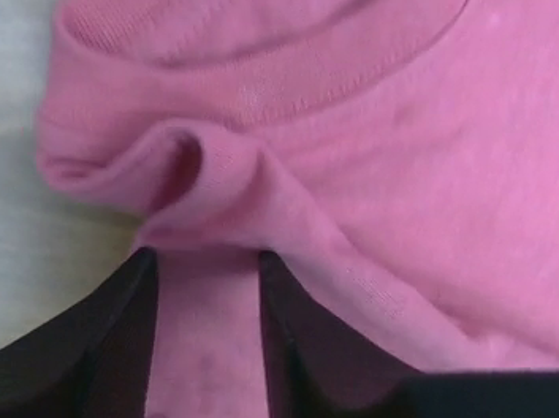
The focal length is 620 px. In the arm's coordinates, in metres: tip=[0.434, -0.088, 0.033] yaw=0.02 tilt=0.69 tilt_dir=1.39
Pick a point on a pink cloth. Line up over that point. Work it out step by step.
Pink cloth: at (414, 51)
Spot straight below the gripper: (202, 257)
Error right in the picture: about 0.051 m
Error up in the picture: about 0.050 m
Picture right, in the arm's axes = (cos(yaw), sin(yaw)) = (cos(0.02), sin(0.02)) = (1.000, 0.020)
Picture up, in the arm's axes = (-sin(yaw), cos(yaw)) = (-0.020, 1.000)
Move = error right * picture right + error up * picture up = 0.051 * (1.000, 0.020) + 0.050 * (-0.020, 1.000) = (0.050, 0.051) m
New position = tip + move = (0.434, -0.088) + (0.050, 0.051) = (0.484, -0.037) m
Length of the move = sqrt(0.050^2 + 0.051^2) = 0.071 m
Lined up already (within 0.02 m)? 0.071 >= 0.02, so no
